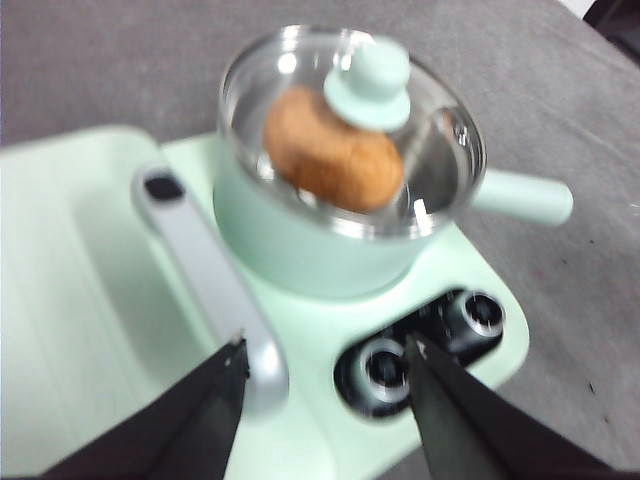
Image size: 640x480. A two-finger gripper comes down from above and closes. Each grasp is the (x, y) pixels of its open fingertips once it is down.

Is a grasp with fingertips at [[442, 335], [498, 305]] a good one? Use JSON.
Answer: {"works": true}

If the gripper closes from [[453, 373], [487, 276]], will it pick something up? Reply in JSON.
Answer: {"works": true}

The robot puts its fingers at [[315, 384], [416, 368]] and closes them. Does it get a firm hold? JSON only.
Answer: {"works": true}

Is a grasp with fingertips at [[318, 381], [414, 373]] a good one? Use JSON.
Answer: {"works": true}

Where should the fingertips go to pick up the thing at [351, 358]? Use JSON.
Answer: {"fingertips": [[323, 380], [409, 371]]}

